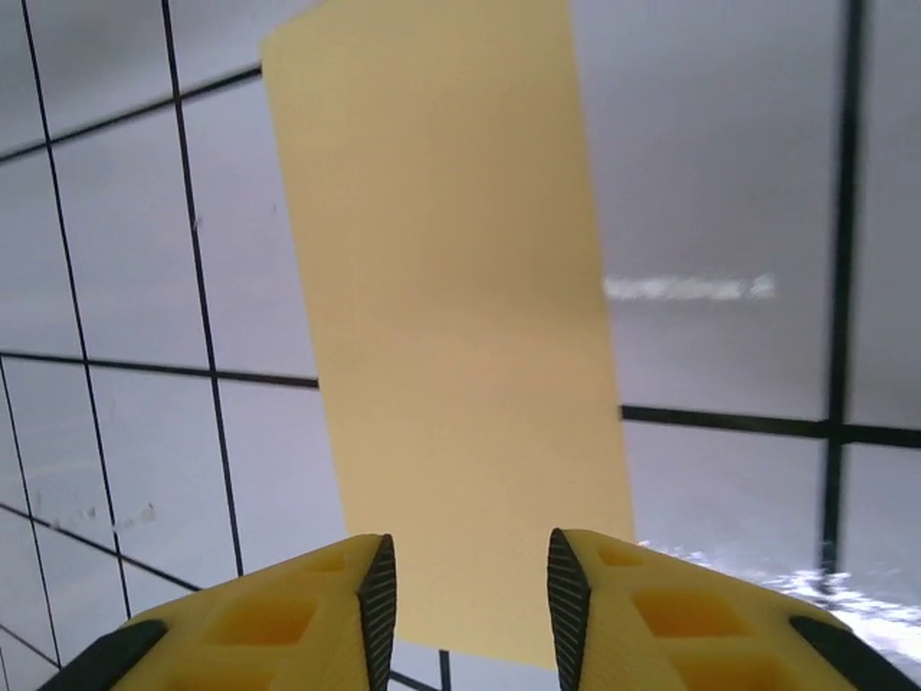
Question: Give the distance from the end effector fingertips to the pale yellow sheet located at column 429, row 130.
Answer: approximately 4.3 in

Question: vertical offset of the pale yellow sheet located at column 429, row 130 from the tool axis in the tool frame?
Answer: 2.3 in up

